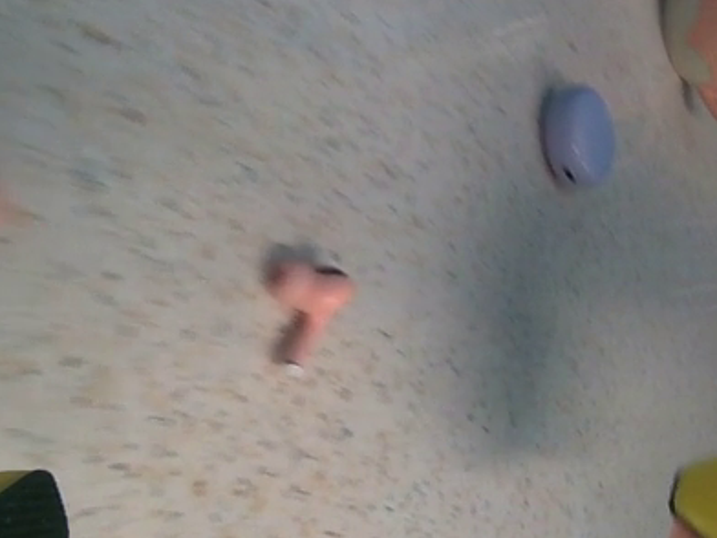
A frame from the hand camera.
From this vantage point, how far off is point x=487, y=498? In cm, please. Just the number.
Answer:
27.7
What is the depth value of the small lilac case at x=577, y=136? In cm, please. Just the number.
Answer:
32.0
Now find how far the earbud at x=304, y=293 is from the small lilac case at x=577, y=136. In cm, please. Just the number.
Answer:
18.2
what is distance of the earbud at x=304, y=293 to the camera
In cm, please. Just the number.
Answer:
19.6
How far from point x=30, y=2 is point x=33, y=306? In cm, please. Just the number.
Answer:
6.5
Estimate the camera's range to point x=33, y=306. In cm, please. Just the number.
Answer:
15.1
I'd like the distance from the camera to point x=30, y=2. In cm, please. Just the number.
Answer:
15.3
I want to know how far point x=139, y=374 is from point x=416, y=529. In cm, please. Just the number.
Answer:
12.0
